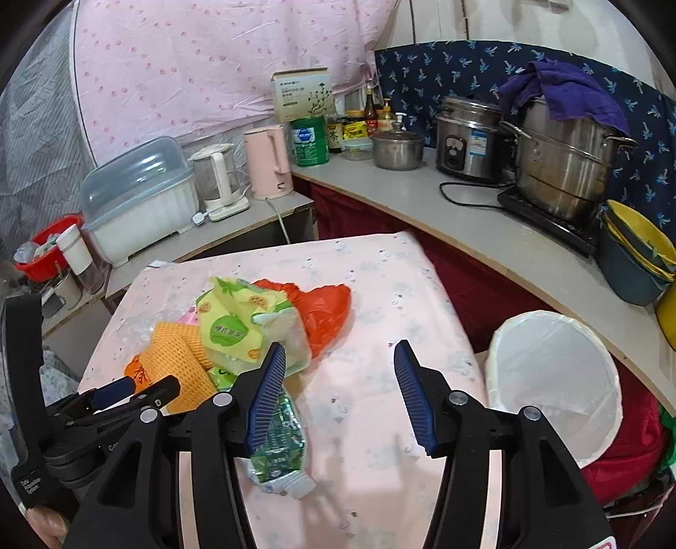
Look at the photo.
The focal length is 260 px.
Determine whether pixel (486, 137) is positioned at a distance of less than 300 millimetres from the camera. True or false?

false

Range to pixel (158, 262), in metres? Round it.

around 0.57 metres

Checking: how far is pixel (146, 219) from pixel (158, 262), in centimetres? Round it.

around 16 centimetres

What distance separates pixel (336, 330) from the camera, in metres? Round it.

around 0.31 metres

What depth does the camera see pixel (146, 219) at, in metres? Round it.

around 0.60 metres

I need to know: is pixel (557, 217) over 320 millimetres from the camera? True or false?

true

